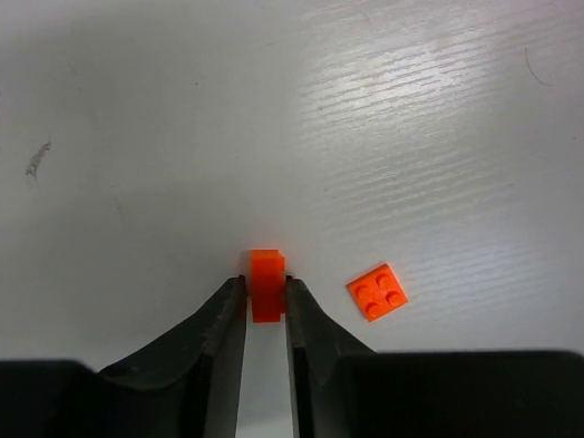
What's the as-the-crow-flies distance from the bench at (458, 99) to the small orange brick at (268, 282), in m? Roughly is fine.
0.08
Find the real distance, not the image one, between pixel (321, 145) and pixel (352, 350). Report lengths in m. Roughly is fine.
0.07
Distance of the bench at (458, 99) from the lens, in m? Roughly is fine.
0.14
